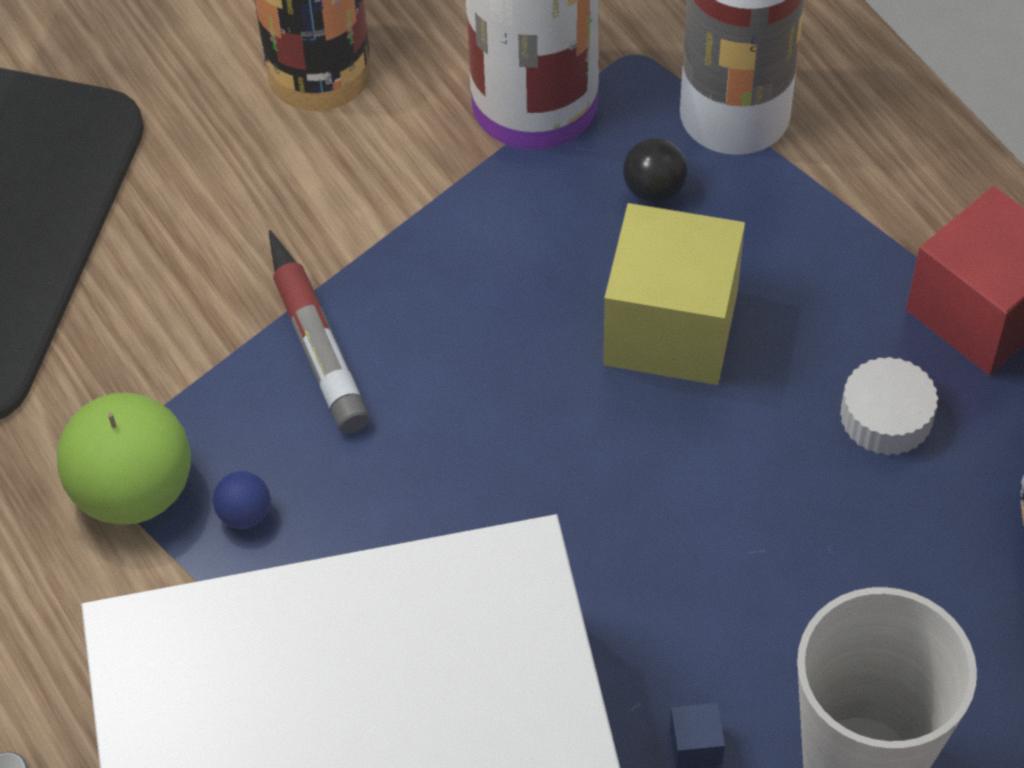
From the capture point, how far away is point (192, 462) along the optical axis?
1149 mm

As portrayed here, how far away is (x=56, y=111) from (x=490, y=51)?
0.808 feet

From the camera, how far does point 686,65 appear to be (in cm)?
122.0

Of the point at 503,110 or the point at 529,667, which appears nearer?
the point at 529,667

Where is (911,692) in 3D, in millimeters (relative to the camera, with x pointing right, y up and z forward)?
(177, -137, 1028)

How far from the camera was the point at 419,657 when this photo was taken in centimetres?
99.0

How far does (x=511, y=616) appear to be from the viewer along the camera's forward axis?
1.000 meters

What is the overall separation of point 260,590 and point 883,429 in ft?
1.054

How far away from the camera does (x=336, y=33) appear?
1.225 meters

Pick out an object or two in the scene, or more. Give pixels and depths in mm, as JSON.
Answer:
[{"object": "cube", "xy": [975, 281], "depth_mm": 1130}, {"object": "marker", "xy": [318, 340], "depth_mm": 1167}]

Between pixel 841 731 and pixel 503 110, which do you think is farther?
pixel 503 110

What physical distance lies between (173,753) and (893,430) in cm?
38.7

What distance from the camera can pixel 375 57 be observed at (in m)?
1.292

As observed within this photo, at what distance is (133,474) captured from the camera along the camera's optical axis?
42.80 inches

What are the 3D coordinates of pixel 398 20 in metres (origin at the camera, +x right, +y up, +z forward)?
(-0.064, 0.205, 1.306)

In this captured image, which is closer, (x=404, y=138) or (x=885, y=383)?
(x=885, y=383)

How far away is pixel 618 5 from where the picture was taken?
1309 millimetres

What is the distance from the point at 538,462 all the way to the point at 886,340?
0.626 ft
